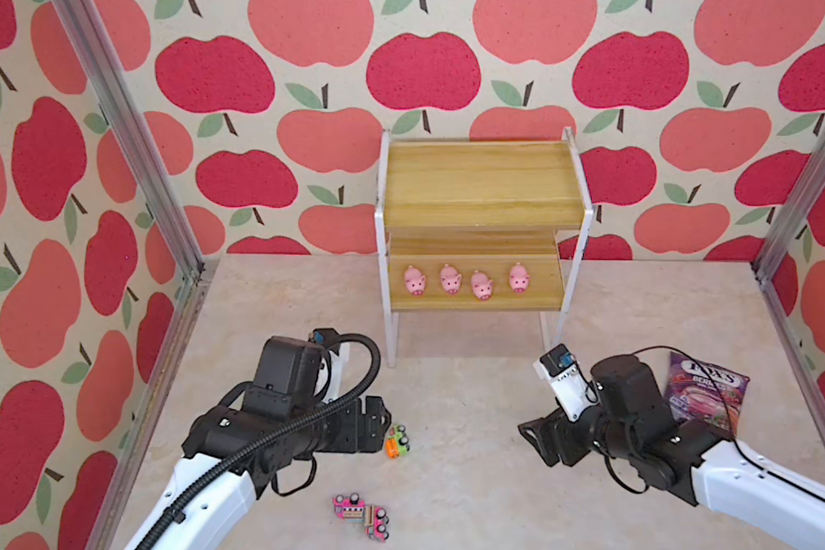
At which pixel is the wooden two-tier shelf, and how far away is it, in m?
(486, 224), 0.823 m
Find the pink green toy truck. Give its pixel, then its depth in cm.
(376, 518), 87.4 cm
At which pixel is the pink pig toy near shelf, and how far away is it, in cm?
(519, 277), 96.3 cm
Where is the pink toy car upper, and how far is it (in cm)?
(351, 508), 88.5 cm
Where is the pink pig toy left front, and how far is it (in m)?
(414, 280), 0.958 m
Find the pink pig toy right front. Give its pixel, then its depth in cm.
(450, 279), 95.9 cm
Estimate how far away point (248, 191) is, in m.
1.150
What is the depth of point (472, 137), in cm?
105.9
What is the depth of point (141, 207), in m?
1.113
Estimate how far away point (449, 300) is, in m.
0.959
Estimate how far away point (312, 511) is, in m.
0.899
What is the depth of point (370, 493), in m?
0.924
